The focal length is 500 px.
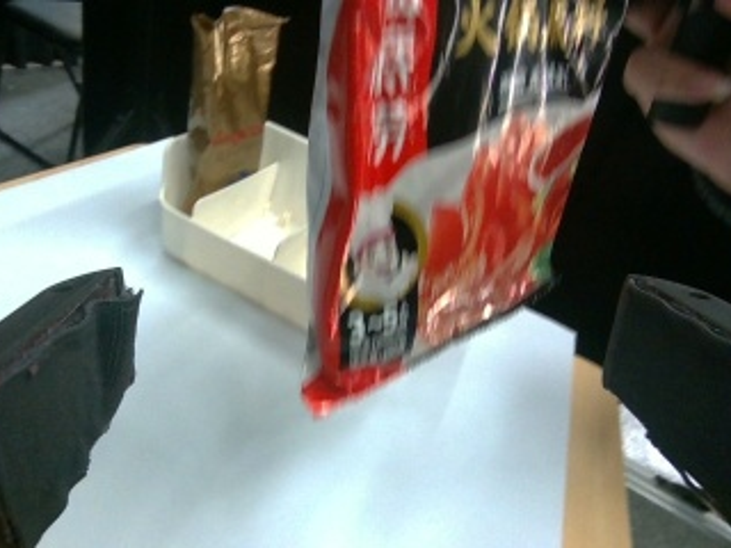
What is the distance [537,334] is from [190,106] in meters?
0.372

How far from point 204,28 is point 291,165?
15.2cm

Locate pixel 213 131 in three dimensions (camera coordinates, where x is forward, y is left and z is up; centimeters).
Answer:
(36.4, 11.4, 10.7)

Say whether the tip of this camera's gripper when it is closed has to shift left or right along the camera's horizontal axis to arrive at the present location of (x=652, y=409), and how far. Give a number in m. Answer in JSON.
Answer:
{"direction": "right", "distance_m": 0.046}

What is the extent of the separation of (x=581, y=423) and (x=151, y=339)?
0.342 metres

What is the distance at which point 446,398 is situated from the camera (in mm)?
377

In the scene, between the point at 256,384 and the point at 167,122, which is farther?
the point at 167,122

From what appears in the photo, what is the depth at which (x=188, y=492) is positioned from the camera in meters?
0.253

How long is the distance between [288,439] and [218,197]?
200 mm

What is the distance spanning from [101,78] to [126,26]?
17.1 centimetres

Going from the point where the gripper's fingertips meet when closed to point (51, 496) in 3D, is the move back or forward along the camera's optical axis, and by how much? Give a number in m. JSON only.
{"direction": "back", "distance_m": 0.053}

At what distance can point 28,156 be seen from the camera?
155.9 cm

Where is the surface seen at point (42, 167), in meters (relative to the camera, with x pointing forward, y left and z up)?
(1.530, 1.059, 0.349)

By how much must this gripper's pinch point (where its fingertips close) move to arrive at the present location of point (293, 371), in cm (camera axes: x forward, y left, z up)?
(23.2, 5.1, -6.1)

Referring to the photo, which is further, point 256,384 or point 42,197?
point 42,197

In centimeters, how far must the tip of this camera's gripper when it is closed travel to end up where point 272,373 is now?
24.1

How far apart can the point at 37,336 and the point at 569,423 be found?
0.423 meters

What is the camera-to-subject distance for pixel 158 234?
42.0 cm

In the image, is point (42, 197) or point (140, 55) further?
point (140, 55)

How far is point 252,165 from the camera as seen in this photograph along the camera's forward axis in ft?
1.405

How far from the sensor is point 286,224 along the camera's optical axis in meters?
0.487

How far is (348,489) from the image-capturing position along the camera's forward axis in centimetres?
28.7

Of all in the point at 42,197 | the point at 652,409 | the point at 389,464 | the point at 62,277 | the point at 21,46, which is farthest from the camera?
the point at 21,46

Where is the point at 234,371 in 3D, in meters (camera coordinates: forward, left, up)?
(0.328, 0.089, -0.065)

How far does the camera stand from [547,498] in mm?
333

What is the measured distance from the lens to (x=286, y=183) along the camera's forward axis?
0.471 meters

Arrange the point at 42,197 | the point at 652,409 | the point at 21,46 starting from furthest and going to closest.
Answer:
the point at 21,46
the point at 42,197
the point at 652,409
